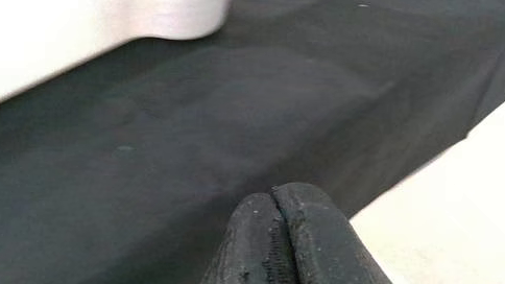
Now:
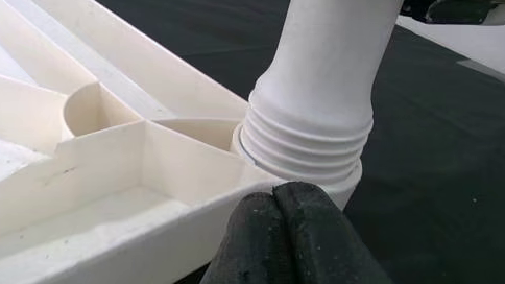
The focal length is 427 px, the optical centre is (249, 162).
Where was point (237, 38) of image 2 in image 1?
out of view
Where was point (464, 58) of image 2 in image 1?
out of view
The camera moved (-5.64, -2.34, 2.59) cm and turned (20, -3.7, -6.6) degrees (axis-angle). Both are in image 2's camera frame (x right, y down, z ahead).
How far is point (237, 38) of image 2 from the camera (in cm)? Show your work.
In image 1: out of view, so can't triangulate
Depth by eye ≈ 43.9 cm
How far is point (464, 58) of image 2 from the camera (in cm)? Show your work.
In image 1: out of view, so can't triangulate
Depth by eye ≈ 54.7 cm
